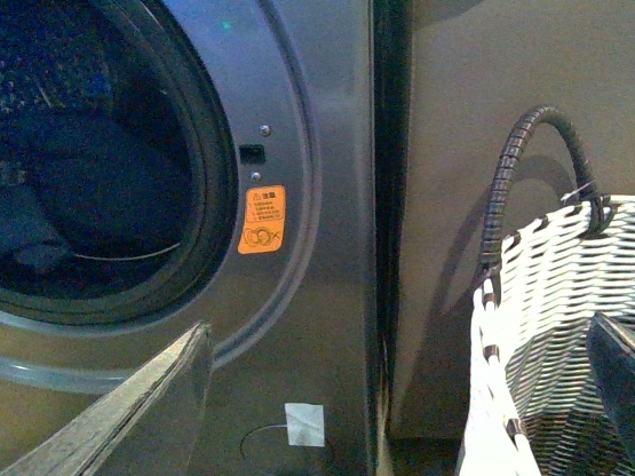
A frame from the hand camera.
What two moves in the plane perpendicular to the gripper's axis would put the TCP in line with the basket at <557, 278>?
right 14.9 cm; down 13.8 cm
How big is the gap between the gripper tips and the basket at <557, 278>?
28.8 cm
